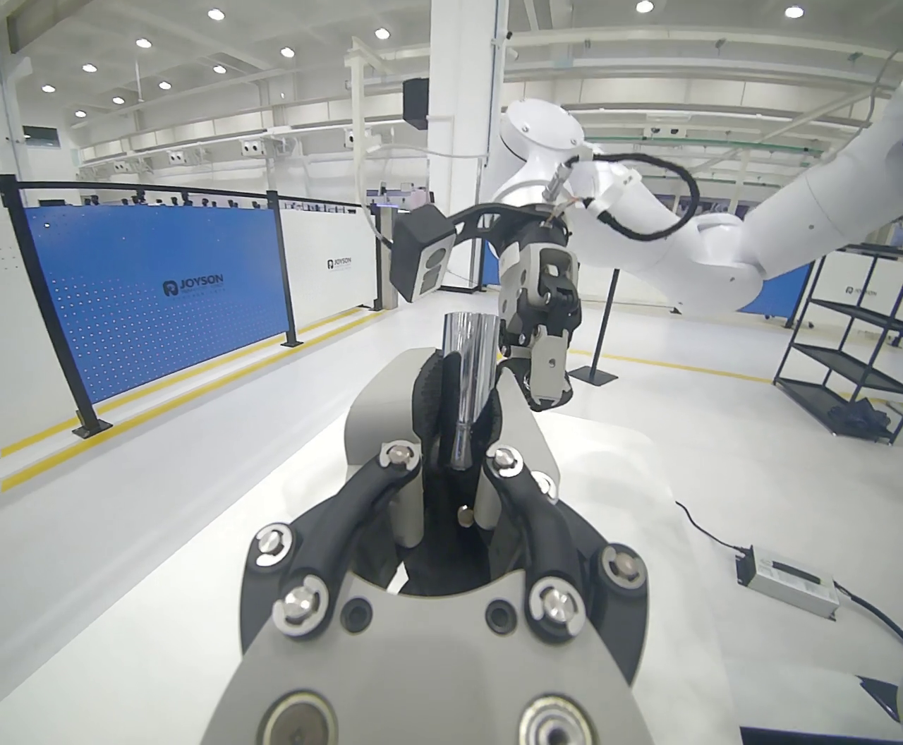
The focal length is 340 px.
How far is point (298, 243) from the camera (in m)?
2.770
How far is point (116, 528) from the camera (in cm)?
111.8
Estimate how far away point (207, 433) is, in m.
1.683
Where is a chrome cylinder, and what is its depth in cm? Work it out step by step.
Pixel: (464, 382)
Edge pixels: (465, 469), (471, 312)
Size in pixels = √((471 - 465)² + (469 - 312)²) = 157 px
Actual size ≈ 4.8 cm
Distance from the camera = focal length × actual size / size in pixels = 340 × 4.8 / 157 = 10.4 cm
